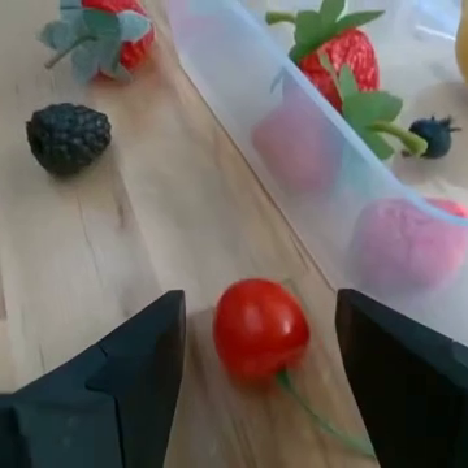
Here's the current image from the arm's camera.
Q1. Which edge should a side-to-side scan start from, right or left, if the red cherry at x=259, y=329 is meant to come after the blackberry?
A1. left

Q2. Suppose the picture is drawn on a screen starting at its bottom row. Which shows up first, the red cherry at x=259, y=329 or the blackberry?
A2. the red cherry

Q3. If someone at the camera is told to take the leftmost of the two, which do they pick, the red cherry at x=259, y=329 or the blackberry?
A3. the blackberry

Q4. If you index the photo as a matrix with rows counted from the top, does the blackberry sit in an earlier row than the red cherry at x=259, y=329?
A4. yes

